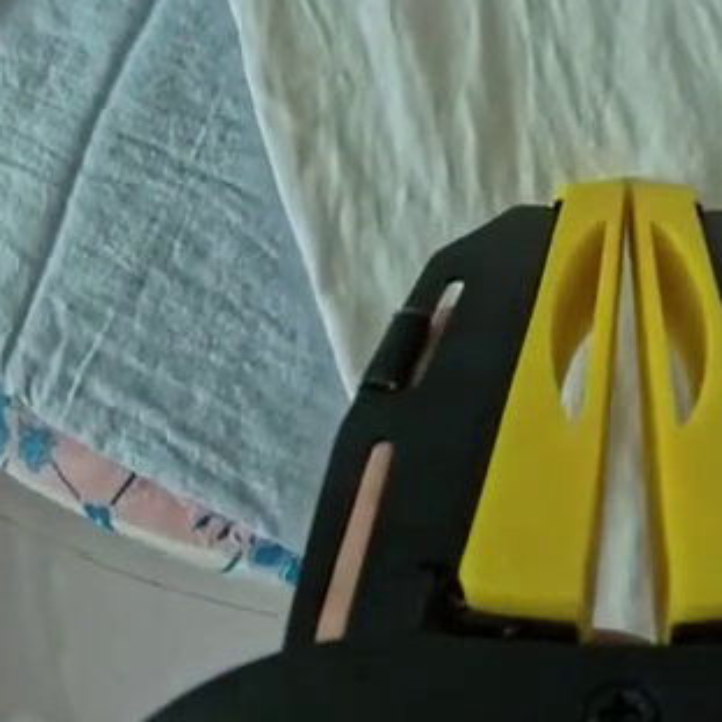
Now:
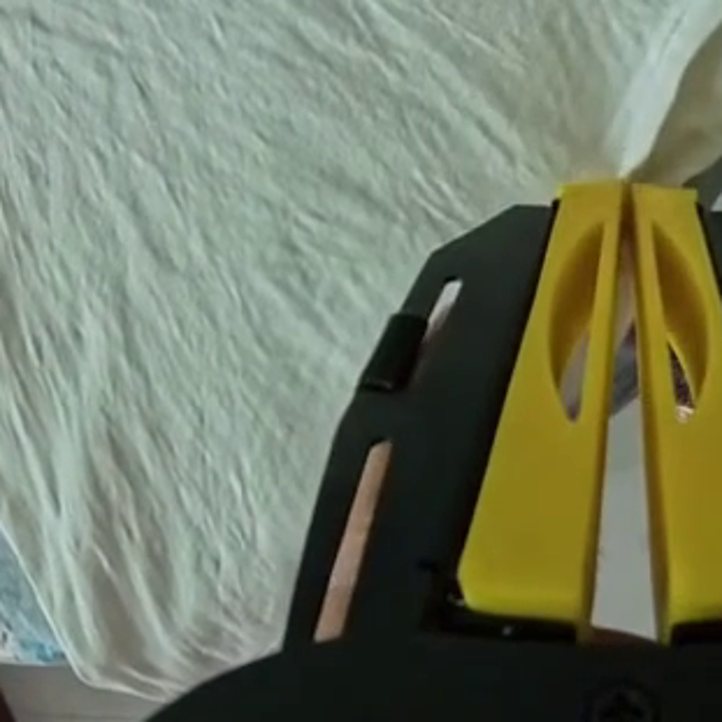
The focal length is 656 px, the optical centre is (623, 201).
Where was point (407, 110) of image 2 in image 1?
out of view
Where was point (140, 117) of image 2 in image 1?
out of view
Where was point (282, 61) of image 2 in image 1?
out of view
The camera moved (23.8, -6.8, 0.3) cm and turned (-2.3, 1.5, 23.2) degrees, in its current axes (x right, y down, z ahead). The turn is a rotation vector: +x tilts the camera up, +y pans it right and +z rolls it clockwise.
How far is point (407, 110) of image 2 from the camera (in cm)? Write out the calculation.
In image 1: out of view, so can't triangulate
Depth ≈ 24.2 cm
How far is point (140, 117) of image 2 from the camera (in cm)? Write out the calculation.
In image 1: out of view, so can't triangulate
Depth ≈ 24.7 cm
